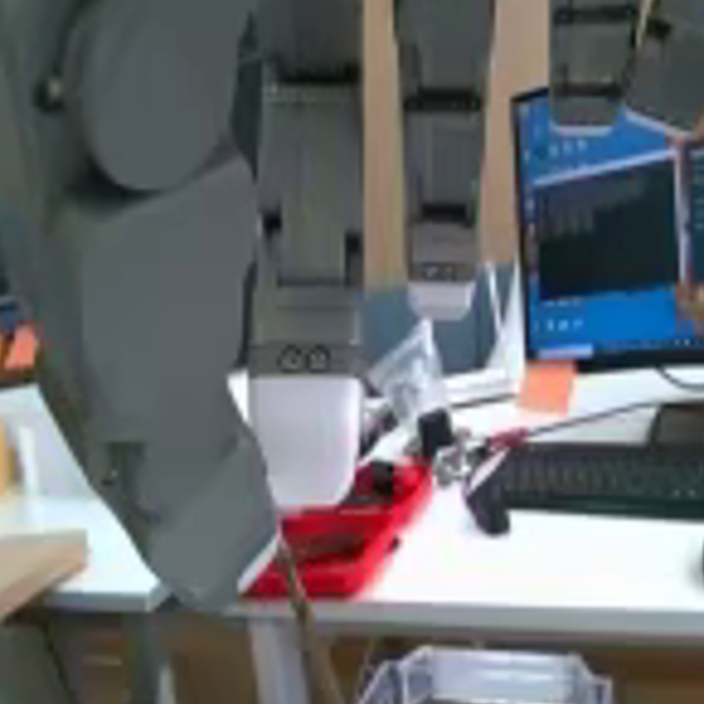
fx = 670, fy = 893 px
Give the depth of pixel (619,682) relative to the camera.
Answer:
1729 millimetres or so.
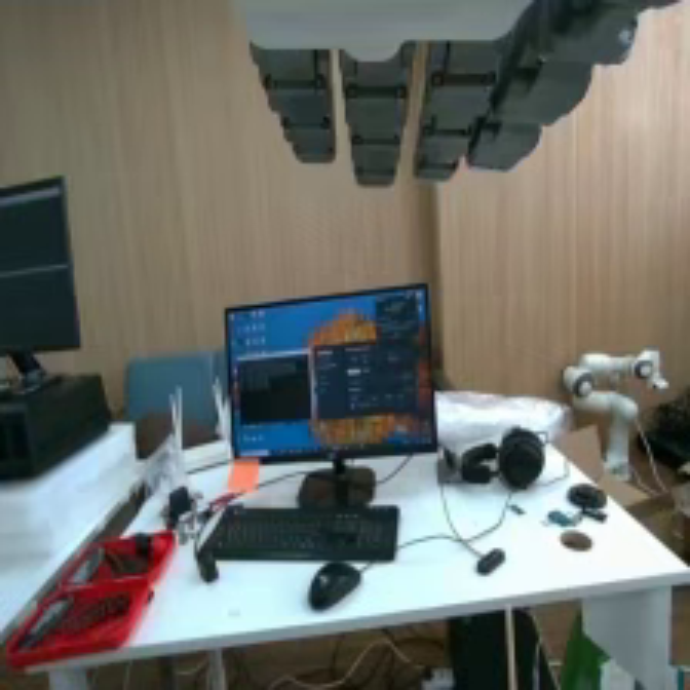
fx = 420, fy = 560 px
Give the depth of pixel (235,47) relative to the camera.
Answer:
2659 millimetres or so.
